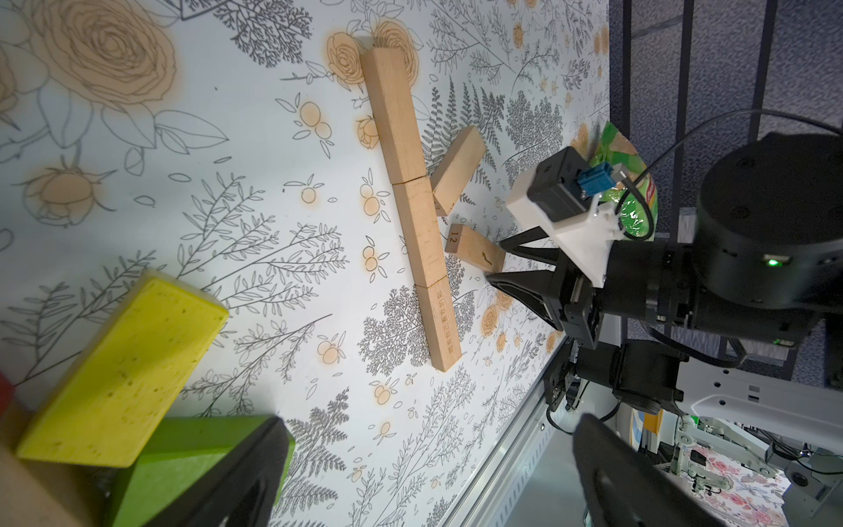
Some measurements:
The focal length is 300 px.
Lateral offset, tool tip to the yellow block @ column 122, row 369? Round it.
Roughly 0.10 m to the left.
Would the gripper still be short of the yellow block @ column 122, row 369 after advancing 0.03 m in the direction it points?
no
